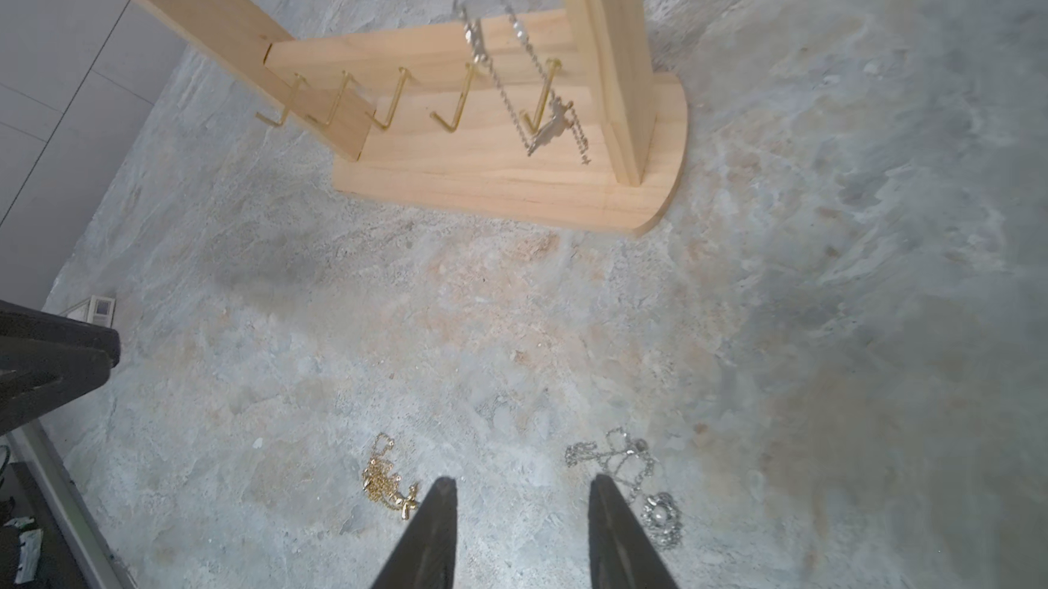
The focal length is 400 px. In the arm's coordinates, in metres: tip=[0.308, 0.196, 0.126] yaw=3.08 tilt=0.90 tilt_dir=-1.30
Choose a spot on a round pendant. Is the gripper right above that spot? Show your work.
Round pendant: pixel (661, 515)
Spot straight below the gripper: (616, 462)
Offset right in the image ~ 0.019 m
Offset up in the image ~ -0.020 m
Image right, in the arm's axes = (cos(yaw), sin(yaw)) = (cos(3.08), sin(3.08)) = (-0.998, 0.062)
Image up, in the arm's axes = (-sin(yaw), cos(yaw)) = (-0.062, -0.998)
Move = offset right * image right + offset up * image up = 0.019 * (-0.998, 0.062) + (-0.020) * (-0.062, -0.998) = (-0.018, 0.021) m
New position = tip + move = (0.308, 0.196) + (-0.018, 0.021) = (0.290, 0.217) m
Distance to move = sqrt((-0.018)**2 + 0.021**2) = 0.028 m
Lined up (within 0.02 m)? 0.028 >= 0.02, so no
